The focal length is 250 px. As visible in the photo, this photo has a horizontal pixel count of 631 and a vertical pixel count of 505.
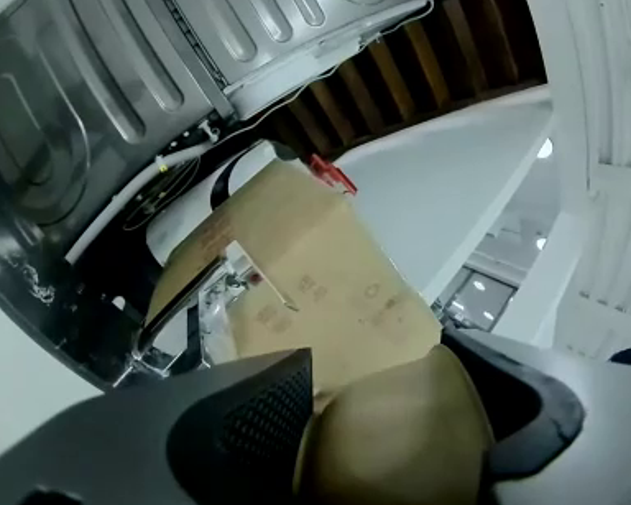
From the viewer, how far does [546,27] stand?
566 mm

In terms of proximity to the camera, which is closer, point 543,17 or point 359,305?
point 359,305

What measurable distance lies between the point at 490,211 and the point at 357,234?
2.660ft

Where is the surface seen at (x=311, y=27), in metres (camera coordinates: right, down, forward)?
(-0.040, -0.501, 0.433)

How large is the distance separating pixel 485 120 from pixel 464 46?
516 millimetres

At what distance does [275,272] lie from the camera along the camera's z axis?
0.35 m

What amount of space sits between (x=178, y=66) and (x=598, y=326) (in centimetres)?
433.4

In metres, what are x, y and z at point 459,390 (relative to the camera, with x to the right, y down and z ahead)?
(0.053, 0.058, 0.084)

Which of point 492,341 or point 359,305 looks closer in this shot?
point 492,341

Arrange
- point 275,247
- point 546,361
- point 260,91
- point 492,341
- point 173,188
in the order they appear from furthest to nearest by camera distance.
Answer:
point 173,188, point 260,91, point 275,247, point 492,341, point 546,361

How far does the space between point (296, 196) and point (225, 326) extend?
0.26 meters

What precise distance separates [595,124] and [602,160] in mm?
452

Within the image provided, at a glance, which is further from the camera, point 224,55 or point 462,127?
point 462,127

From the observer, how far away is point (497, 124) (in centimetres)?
113.7

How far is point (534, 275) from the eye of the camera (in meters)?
1.23

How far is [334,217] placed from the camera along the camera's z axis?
1.140ft

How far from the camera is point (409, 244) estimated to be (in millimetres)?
988

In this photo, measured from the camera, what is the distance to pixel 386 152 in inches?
69.36

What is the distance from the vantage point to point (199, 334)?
0.19 metres

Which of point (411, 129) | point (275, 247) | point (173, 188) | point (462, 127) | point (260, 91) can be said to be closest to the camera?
point (275, 247)

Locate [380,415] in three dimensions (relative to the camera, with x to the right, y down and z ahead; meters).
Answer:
(0.022, 0.064, 0.088)

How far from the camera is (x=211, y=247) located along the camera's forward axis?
1.675 feet

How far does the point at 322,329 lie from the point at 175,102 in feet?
1.64
